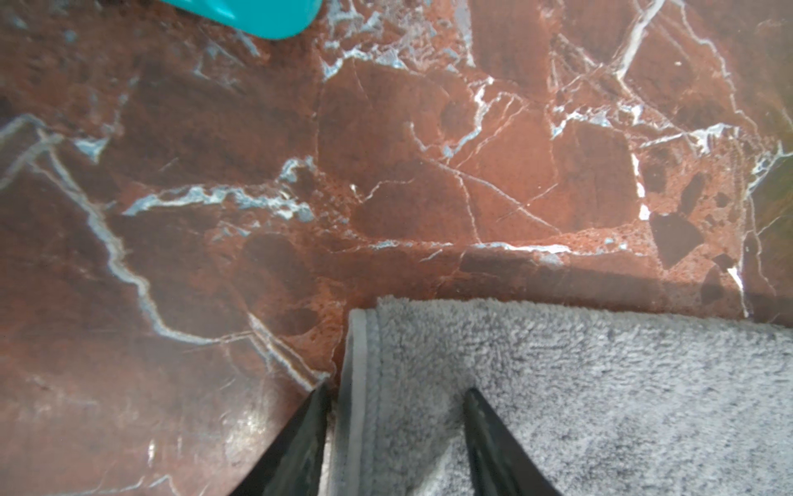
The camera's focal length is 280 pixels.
Which horizontal direction does the teal basket seen at (x=274, y=19) take toward the grey towel seen at (x=637, y=404) in this image, right or left? right
On screen, must the grey towel seen at (x=637, y=404) move down or up to reach the teal basket seen at (x=274, y=19)? up
If the gripper moves 2 cm forward, will its fingertips overshoot the teal basket seen at (x=274, y=19)? Answer yes or no. No
